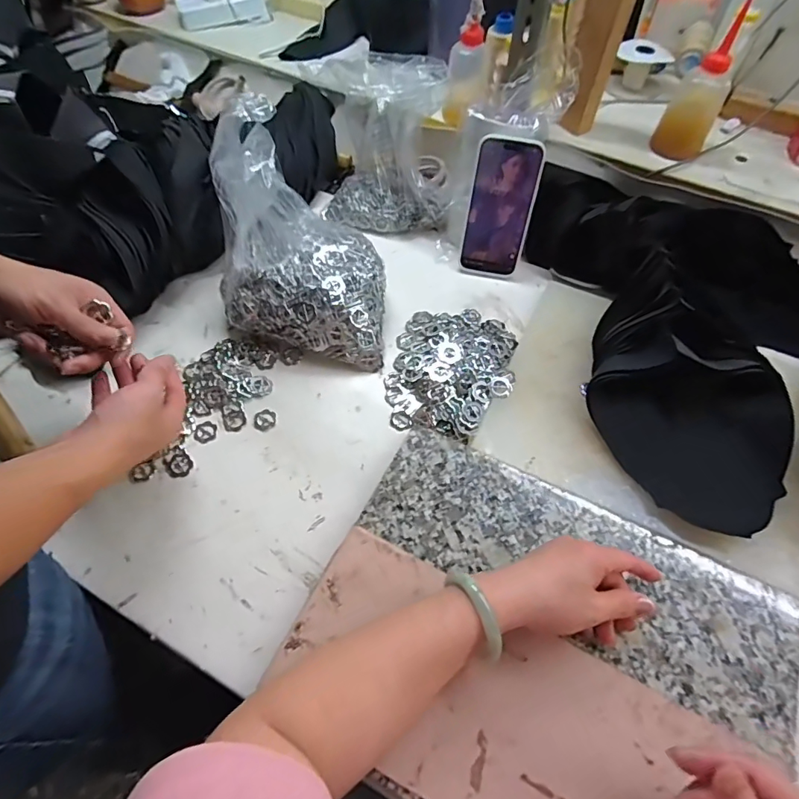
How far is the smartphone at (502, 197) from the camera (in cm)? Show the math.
Opposite edges: (514, 138), (489, 274)
Actual span parallel to the image plane ~ 17.7 cm
Span in pixels = sqrt((514 - 489)**2 + (274 - 138)**2) = 138 px
Focal length ~ 470 px
Depth = focal length * actual span / span in pixels = 470 * 17.7 / 138 = 60.3 cm
